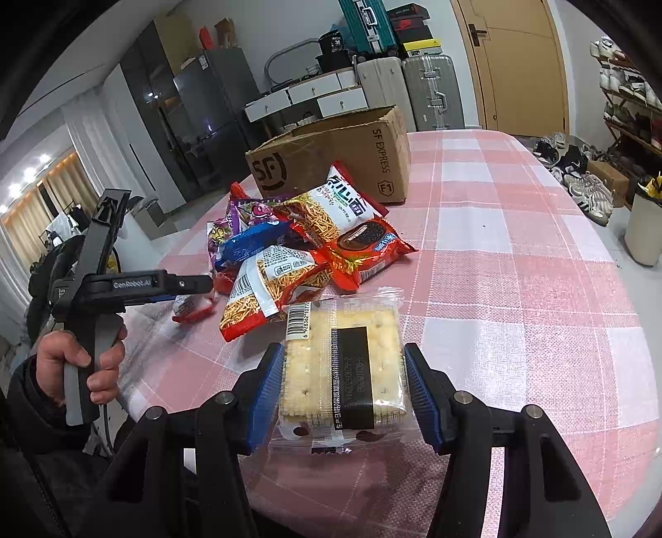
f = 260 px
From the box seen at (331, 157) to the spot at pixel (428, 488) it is three hundred forty-six millimetres.
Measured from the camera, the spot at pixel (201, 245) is four hundred forty millimetres away.
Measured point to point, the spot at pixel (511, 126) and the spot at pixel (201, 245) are two thousand nine hundred fifty-eight millimetres apart.
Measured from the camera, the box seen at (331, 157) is two hundred ninety-nine millimetres away.
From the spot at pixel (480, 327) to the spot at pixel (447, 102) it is two thousand fifty-seven millimetres.
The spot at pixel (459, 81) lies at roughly one thousand six hundred thirty-three millimetres from the camera.
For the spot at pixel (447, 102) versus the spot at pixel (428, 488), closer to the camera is the spot at pixel (428, 488).
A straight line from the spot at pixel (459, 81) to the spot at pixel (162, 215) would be three thousand eleven millimetres long.
